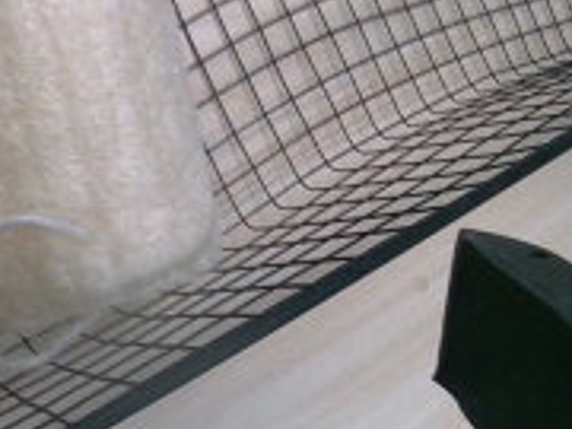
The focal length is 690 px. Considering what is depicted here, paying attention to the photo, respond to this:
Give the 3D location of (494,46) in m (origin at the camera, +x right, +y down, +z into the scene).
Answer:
(0.080, -0.067, 0.300)

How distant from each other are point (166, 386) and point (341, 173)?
14.5cm

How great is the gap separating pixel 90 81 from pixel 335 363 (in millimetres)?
142

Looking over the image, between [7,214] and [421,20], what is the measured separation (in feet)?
0.65

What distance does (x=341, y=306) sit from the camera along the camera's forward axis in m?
0.24

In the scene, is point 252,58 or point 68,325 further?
point 252,58

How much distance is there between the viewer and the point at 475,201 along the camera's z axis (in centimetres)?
16.3

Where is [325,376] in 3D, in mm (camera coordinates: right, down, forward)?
(12, 54, 238)

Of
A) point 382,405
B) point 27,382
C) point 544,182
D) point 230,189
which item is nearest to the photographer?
point 27,382

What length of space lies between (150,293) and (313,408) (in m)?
0.11

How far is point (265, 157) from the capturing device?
233 millimetres

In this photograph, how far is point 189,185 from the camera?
0.15 meters

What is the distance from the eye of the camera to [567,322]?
0.269ft

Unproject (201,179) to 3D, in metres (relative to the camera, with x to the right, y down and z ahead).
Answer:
(-0.019, -0.008, 0.151)

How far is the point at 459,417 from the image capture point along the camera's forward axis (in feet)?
0.88

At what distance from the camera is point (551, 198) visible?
0.31 m

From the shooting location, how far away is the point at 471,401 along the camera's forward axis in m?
0.10

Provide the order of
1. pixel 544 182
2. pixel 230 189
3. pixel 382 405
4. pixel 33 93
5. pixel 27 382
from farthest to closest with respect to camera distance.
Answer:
1. pixel 544 182
2. pixel 382 405
3. pixel 230 189
4. pixel 27 382
5. pixel 33 93

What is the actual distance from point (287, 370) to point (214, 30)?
114 millimetres

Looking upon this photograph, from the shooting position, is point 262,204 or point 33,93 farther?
point 262,204

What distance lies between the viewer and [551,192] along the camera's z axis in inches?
12.21

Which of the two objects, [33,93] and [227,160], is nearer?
[33,93]

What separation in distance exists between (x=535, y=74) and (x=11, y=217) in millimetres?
239
